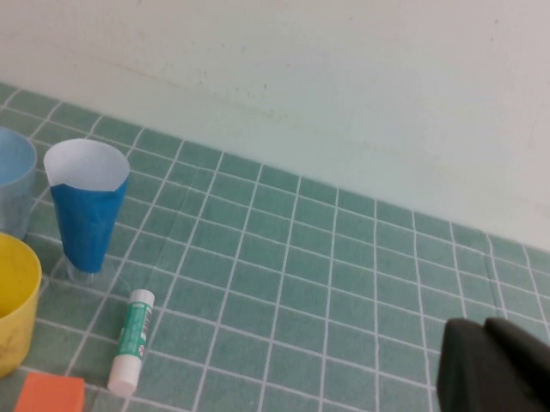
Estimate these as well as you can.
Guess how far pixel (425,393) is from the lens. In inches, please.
17.7
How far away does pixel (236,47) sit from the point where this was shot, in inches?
21.2
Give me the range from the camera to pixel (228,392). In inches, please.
15.7
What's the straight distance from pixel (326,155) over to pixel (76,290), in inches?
12.5
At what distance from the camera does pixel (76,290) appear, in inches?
16.8
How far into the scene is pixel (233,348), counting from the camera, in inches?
16.9
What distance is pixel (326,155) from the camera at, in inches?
24.0
